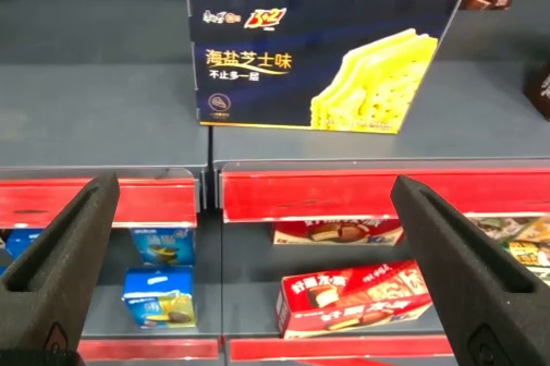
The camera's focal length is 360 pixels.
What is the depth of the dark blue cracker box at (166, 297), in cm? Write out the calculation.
True span ≈ 9.6 cm
Edge pixels: (123, 299), (192, 296)
Span in pixels = √((192 − 123)² + (299 − 296)²) = 69 px
Distance = focal length × true span / span in pixels = 360 × 9.6 / 69 = 50.1 cm
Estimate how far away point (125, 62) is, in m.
0.352
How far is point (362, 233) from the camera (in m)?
0.666
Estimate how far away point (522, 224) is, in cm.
59.3
